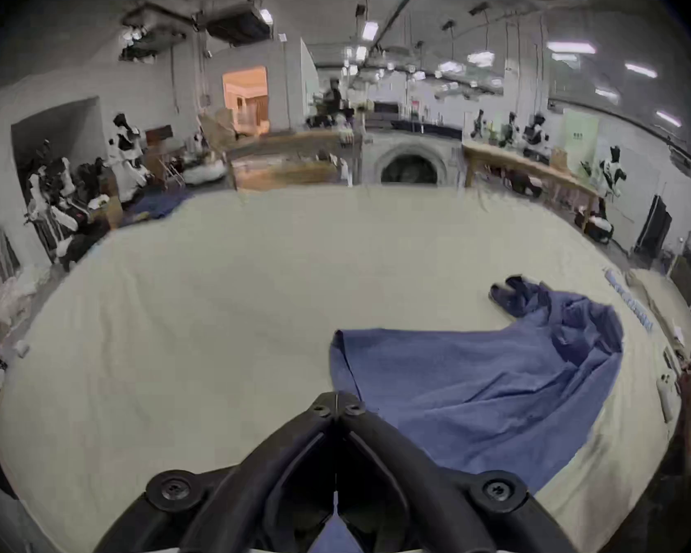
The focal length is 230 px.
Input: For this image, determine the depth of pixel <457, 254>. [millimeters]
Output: approximately 461 mm
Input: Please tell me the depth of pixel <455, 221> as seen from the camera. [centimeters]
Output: approximately 60 cm
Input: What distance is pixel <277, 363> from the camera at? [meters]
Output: approximately 0.25 m
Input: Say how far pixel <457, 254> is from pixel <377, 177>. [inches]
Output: approximately 38 in
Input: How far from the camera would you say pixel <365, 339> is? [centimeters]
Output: approximately 26 cm
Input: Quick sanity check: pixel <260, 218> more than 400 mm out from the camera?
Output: yep
